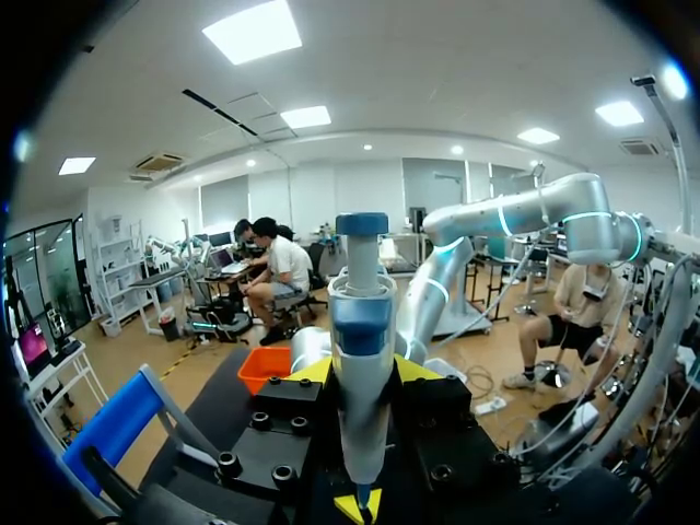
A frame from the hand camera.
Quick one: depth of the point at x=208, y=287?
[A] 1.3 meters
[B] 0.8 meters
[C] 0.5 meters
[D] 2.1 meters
D
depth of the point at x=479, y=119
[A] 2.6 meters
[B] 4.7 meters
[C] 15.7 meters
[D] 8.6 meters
A
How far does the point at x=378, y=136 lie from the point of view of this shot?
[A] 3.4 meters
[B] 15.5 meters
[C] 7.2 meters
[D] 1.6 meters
A
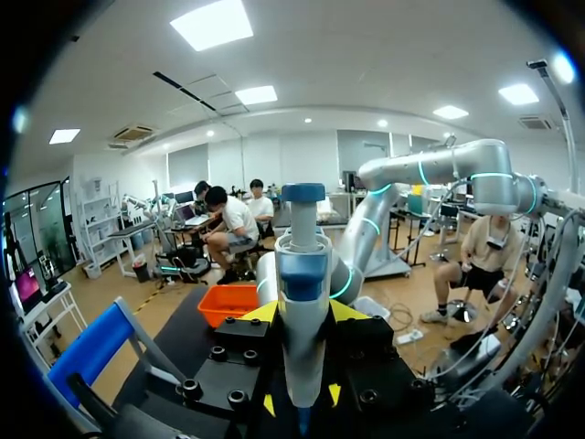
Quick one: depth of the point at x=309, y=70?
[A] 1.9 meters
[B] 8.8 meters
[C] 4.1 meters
A
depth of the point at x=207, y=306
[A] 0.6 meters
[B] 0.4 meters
A
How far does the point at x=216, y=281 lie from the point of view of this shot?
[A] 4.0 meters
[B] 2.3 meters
B
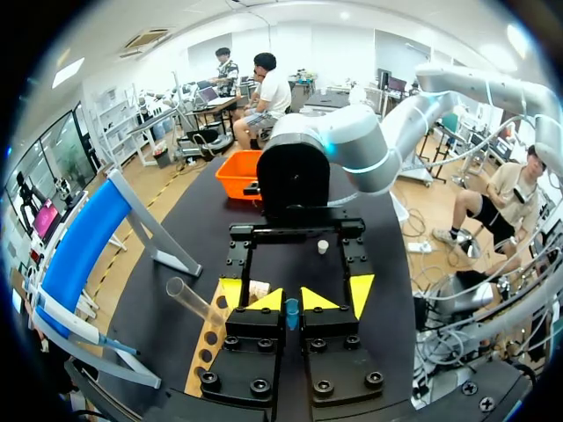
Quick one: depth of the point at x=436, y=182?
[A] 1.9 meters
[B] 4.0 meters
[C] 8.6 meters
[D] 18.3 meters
A
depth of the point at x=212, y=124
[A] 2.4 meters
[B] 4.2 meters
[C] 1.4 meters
A
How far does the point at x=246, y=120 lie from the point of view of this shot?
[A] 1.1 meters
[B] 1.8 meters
B
